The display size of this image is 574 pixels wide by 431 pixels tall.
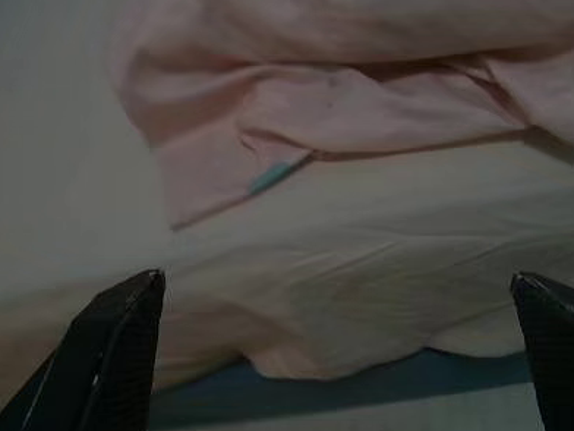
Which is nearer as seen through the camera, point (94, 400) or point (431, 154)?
point (94, 400)

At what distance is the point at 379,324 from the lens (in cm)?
43.8

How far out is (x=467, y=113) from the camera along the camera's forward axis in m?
0.35

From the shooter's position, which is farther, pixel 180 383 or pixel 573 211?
pixel 180 383

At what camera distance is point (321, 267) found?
0.38 meters

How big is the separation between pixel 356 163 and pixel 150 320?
0.28 meters

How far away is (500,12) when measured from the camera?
33.4cm

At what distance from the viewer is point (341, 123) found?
14.46 inches

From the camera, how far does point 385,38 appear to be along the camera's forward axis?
36.5 cm

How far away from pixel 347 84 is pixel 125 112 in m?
0.18

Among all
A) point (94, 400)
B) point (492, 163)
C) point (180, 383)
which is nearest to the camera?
point (94, 400)

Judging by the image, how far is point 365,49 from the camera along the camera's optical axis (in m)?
0.37

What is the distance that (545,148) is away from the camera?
0.34 m

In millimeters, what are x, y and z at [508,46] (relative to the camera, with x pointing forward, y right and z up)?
(348, 131, 100)

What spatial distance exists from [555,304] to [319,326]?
1.142 ft

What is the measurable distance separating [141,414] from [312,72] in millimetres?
307

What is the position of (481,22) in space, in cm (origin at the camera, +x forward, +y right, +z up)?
(34.1, 11.3, 11.2)

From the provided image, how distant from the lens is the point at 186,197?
0.39m

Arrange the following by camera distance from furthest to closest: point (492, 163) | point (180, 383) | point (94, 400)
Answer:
point (180, 383)
point (492, 163)
point (94, 400)

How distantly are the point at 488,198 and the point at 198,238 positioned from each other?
0.18m

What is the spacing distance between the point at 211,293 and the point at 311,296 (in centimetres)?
6.8

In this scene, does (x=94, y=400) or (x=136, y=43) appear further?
(x=136, y=43)

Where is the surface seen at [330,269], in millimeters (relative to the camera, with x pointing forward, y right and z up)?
(382, 28, -35)
